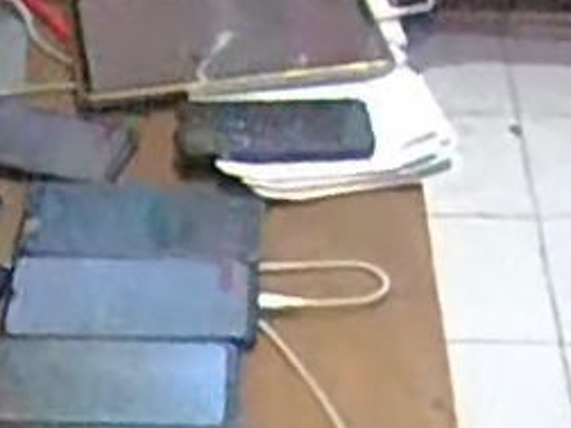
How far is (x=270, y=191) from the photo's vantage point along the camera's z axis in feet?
3.278

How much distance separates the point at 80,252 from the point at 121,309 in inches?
2.65

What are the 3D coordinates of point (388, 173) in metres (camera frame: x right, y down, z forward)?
(0.075, -0.029, 1.017)

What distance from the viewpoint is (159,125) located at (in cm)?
104.9

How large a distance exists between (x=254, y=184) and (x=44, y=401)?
0.822ft

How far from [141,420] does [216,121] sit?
311mm

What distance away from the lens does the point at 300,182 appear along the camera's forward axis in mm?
1001

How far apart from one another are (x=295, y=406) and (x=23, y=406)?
164mm

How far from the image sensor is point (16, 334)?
2.912ft

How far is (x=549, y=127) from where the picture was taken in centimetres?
251.1

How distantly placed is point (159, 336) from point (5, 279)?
12.1 centimetres

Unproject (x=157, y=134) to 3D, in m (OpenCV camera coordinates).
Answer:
(-0.095, -0.059, 1.041)

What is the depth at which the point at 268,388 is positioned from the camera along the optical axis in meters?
0.855

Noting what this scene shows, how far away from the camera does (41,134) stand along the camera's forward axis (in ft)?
3.512

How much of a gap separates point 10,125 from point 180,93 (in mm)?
135

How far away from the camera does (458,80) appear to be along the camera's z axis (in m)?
2.296

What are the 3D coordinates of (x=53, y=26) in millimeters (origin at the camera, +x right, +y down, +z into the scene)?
(-201, -162, 1214)

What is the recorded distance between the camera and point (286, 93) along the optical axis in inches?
42.71
